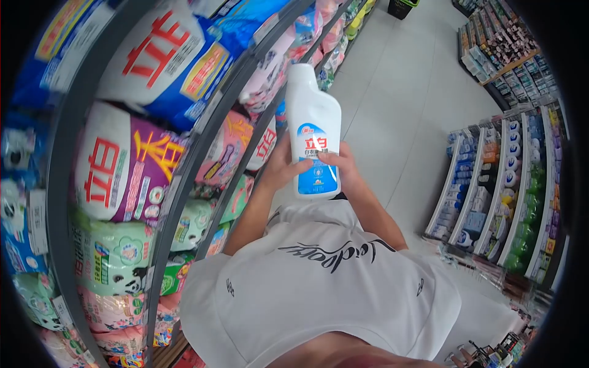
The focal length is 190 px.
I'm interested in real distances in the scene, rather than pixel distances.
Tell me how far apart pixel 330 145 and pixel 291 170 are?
0.081 m

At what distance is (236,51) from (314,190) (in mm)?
346

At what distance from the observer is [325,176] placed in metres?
0.338

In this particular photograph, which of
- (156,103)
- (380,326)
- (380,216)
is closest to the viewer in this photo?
(380,326)

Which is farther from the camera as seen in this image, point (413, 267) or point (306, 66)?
point (306, 66)

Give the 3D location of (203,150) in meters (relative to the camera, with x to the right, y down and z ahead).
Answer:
(-0.198, -0.091, 0.411)

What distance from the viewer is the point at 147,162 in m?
0.300

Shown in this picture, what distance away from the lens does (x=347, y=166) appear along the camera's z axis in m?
0.311

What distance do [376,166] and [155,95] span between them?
162.2 centimetres

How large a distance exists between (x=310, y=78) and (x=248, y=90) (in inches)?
9.82

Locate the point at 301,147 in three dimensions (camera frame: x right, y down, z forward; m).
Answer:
(0.025, -0.069, 0.312)

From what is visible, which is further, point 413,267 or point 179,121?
point 179,121

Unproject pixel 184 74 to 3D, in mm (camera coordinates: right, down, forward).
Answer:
(-187, -208, 259)

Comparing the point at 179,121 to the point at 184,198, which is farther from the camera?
the point at 184,198

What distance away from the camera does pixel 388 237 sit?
0.380 meters

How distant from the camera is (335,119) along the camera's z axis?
297 millimetres

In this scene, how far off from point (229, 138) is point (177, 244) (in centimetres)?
46.2

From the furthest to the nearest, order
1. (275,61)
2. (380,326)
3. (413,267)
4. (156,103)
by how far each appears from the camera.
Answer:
(275,61), (156,103), (413,267), (380,326)

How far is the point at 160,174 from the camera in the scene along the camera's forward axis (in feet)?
1.076

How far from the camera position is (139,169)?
289mm

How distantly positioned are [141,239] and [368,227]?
547 mm

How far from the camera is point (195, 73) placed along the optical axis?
0.887 feet

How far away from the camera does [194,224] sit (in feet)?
2.083
